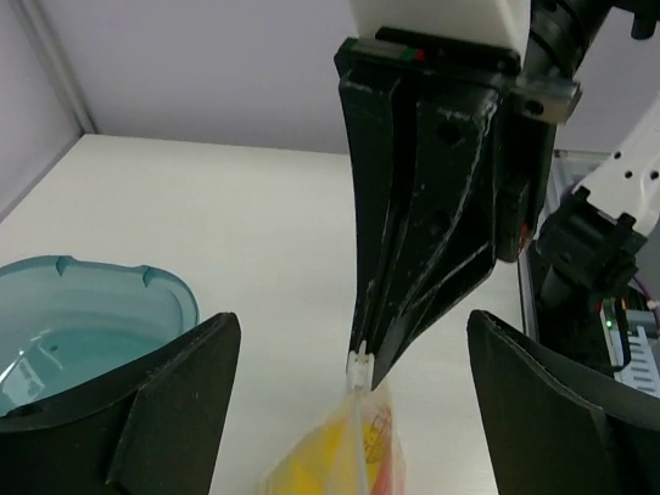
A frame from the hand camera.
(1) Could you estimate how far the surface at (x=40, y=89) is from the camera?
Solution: Maybe 76.5 cm.
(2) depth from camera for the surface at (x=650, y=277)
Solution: 55.2 cm.
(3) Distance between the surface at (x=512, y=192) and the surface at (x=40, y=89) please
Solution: Straight line: 82.1 cm.
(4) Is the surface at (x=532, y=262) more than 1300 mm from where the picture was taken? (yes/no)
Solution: No.
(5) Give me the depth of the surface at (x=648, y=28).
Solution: Somewhere near 21.4 cm.
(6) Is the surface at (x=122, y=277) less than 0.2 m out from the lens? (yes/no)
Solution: No.
